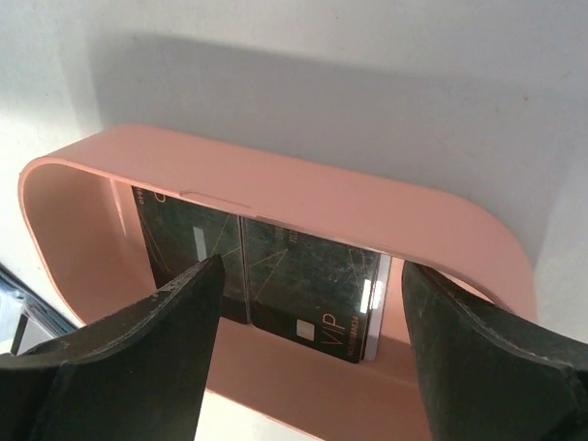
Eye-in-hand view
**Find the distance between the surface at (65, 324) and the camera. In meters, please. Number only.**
0.310

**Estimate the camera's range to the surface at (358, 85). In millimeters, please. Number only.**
129

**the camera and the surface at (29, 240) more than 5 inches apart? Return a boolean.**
true

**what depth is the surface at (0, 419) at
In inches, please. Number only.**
2.0

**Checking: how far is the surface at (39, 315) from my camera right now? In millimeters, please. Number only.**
311

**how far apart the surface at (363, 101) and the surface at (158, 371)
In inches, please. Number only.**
3.8

